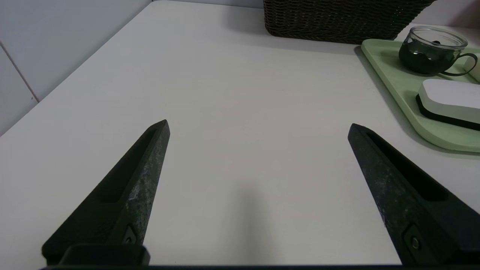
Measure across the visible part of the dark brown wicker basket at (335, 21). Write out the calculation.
Real span ≈ 24.0 cm
Edges: (265, 21), (410, 21)
Span in the image = 410 - 265 = 145 px
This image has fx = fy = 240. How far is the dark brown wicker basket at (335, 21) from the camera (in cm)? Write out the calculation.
Depth = focal length · real span / span in the image = 240 · 24.0 / 145 = 39.7 cm
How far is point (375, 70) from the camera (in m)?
0.377
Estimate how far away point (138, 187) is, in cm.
8.1
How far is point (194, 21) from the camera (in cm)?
47.6
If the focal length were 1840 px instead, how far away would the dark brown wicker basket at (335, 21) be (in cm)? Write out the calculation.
Depth = focal length · real span / span in the image = 1840 · 24.0 / 145 = 304.6 cm
